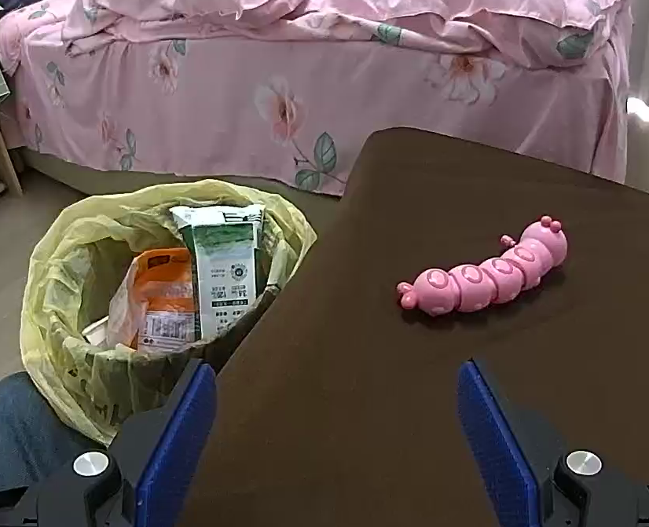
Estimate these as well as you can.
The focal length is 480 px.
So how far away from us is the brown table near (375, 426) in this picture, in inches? Approximately 9.9 in
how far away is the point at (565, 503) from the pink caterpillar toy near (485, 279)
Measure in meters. Approximately 0.251 m
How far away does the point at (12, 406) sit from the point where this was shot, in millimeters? Approximately 309 mm
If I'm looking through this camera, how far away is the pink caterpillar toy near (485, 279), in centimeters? Approximately 30.9 cm
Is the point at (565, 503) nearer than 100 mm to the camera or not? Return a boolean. True
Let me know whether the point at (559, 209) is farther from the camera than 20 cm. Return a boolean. True
